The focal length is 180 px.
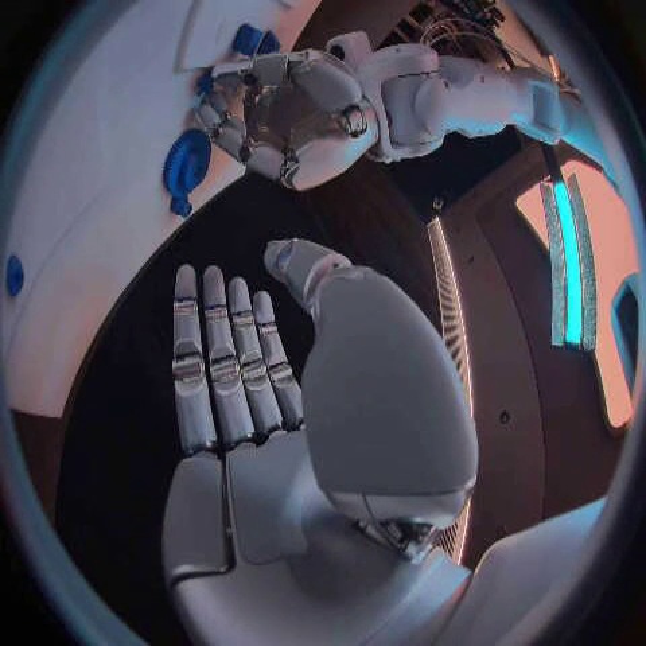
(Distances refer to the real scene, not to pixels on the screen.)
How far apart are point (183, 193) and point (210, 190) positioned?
0.274ft

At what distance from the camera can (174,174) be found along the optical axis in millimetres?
112

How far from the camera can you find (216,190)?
0.721 feet

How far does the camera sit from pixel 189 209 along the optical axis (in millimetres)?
154

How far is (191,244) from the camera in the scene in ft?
0.65

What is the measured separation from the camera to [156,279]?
0.527 ft

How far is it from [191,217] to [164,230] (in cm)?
5.3

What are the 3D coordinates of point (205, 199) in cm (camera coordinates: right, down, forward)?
(-16.0, -14.1, 20.8)

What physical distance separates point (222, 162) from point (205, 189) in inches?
1.48

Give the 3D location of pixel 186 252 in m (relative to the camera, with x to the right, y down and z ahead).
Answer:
(-0.167, -0.073, 0.191)

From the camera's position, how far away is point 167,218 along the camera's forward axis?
15.0 cm

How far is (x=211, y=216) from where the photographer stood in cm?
22.4

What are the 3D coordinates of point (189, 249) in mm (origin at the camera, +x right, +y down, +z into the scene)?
(-166, -76, 193)

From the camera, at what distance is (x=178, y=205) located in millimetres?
144

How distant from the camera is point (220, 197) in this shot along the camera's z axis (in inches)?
9.33
